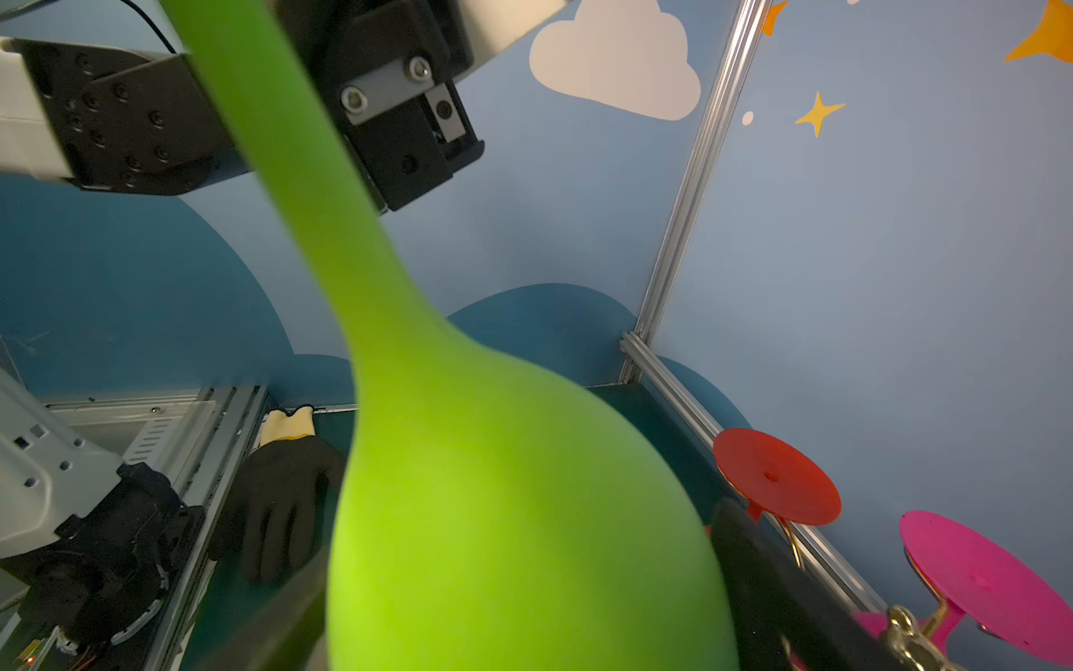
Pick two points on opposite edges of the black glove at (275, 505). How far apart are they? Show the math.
Physical size: about 11.0 cm
Opposite edges: (231, 486), (314, 522)
Size in the image = sqrt((314 - 231)^2 + (522 - 486)^2) = 90 px
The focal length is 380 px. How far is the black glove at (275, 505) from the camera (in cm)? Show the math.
Distance from the camera = focal length * physical size / size in the image = 380 * 11.0 / 90 = 46.4 cm
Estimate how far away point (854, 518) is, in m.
0.483
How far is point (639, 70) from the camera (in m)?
0.608
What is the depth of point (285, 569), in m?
0.414
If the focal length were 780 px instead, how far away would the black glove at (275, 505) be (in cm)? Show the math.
Distance from the camera = focal length * physical size / size in the image = 780 * 11.0 / 90 = 95.3 cm
